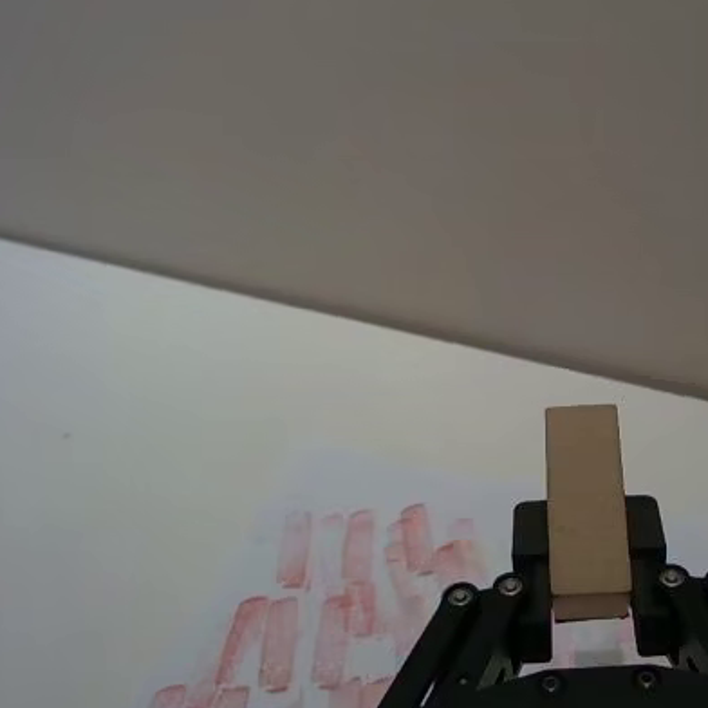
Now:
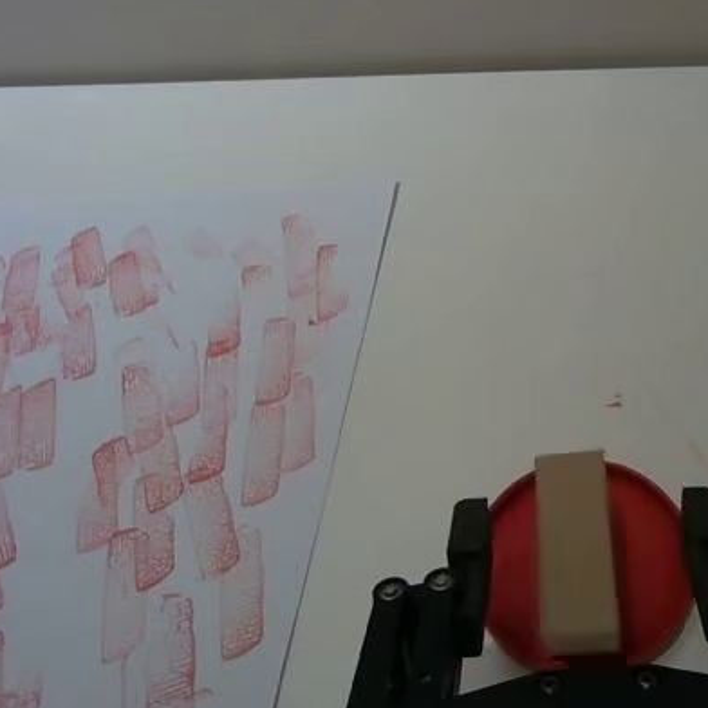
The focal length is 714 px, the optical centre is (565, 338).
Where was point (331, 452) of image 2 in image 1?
out of view
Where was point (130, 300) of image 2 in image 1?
hidden
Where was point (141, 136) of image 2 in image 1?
[464, 410]
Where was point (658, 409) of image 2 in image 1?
out of view
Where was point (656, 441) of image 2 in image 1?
out of view
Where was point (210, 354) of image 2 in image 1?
hidden
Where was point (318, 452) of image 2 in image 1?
out of view
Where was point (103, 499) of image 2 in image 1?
out of view
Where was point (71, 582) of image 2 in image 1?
out of view
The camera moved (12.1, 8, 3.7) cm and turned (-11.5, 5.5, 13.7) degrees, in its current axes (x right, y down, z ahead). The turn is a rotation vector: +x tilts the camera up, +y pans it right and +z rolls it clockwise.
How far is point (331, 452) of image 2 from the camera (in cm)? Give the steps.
Match in image 1: out of view, so can't triangulate
Depth by eye ≈ 24.4 cm
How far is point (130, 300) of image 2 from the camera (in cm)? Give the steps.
Match in image 1: hidden, so can't triangulate
Depth by eye ≈ 29.1 cm
